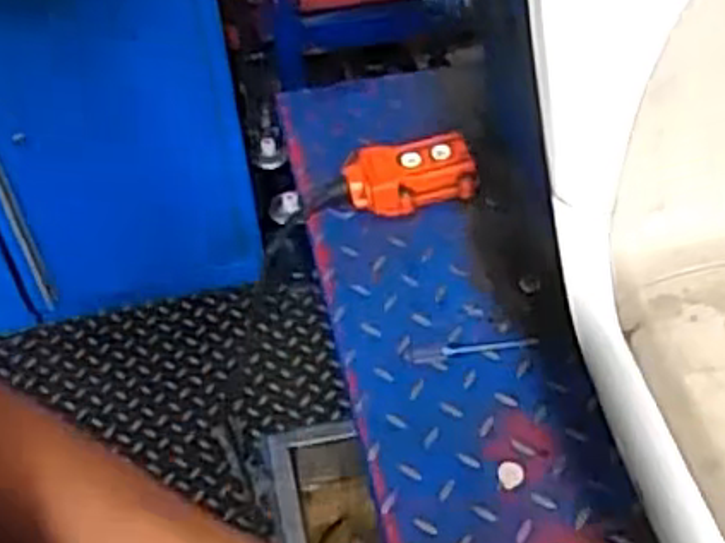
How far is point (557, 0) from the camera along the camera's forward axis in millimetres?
494

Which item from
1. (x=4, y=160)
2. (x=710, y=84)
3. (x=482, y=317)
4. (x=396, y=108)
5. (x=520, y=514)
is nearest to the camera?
(x=710, y=84)

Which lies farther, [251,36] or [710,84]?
[251,36]

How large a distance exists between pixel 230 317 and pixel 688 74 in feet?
5.144

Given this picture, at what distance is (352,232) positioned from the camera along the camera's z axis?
987 mm

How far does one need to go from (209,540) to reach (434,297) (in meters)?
0.497

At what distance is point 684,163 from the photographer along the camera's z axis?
51.3 centimetres

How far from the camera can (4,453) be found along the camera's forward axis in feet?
1.554

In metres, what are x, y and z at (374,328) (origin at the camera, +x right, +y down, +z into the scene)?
(0.011, 0.050, 0.923)

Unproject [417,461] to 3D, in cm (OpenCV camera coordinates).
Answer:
(4.4, 15.0, 83.0)

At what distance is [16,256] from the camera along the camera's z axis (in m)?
1.769

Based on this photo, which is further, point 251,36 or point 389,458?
point 251,36

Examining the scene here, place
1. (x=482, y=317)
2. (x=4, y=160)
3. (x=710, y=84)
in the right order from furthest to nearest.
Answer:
(x=4, y=160) → (x=482, y=317) → (x=710, y=84)

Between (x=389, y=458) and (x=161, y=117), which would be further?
(x=161, y=117)

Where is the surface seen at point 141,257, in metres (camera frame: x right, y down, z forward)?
(-0.401, -0.025, 1.927)

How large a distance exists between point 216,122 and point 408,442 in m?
1.057

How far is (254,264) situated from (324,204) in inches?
40.96

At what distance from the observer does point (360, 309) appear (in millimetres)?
937

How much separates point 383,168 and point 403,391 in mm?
218

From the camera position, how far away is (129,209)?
183.8 centimetres

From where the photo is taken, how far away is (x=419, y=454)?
836 millimetres

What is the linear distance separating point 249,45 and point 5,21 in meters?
0.399

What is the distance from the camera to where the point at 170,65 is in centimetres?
167.8
